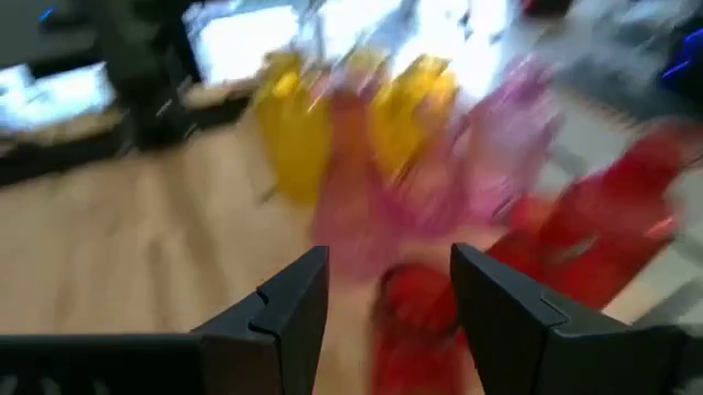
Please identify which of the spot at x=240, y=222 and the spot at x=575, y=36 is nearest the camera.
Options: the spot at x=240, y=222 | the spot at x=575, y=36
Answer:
the spot at x=240, y=222
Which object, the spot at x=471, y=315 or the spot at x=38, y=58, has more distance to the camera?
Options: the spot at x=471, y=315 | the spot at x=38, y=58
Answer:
the spot at x=38, y=58
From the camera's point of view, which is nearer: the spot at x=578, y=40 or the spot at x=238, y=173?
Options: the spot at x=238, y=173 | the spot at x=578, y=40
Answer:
the spot at x=238, y=173
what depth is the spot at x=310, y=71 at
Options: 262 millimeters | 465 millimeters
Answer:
262 millimeters
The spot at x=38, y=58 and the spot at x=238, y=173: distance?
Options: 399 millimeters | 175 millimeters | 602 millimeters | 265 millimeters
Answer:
602 millimeters
